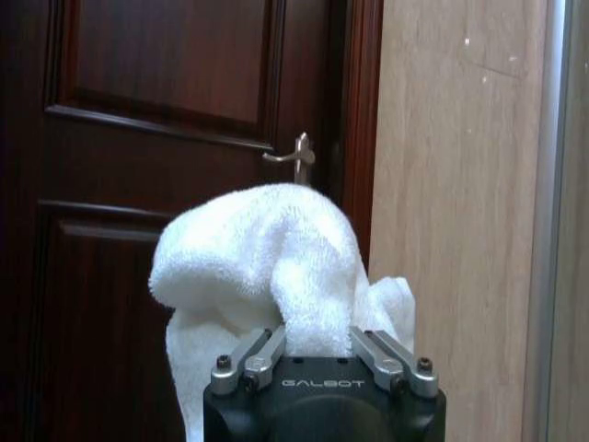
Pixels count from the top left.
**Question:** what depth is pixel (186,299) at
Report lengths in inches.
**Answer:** 8.0 inches

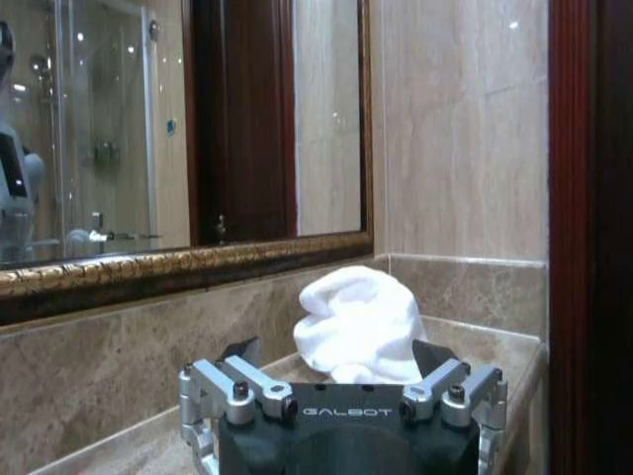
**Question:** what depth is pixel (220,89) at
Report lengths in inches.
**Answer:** 60.0 inches

